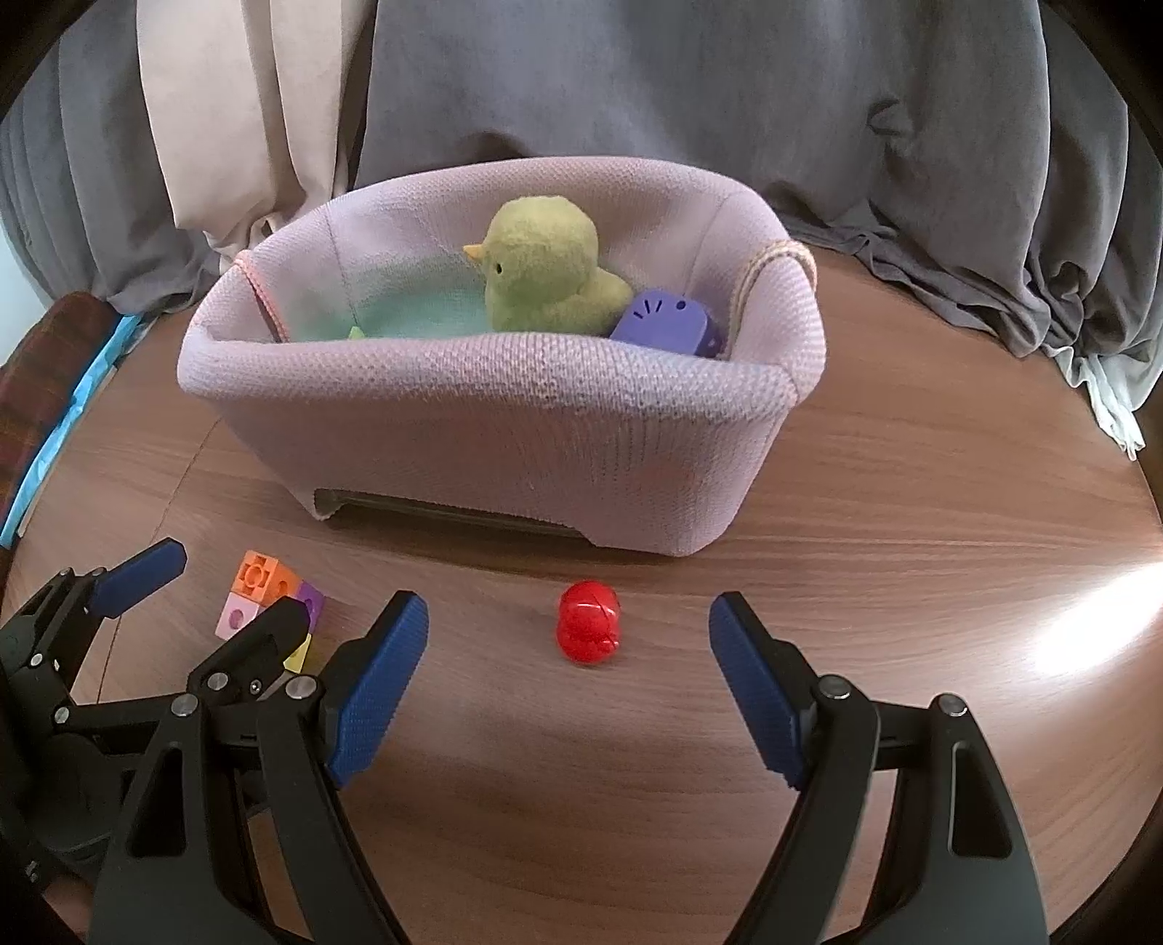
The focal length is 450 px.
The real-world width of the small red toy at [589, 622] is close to 0.8 inches.
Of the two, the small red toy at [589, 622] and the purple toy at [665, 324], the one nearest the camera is the small red toy.
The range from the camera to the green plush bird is 6.0 inches.
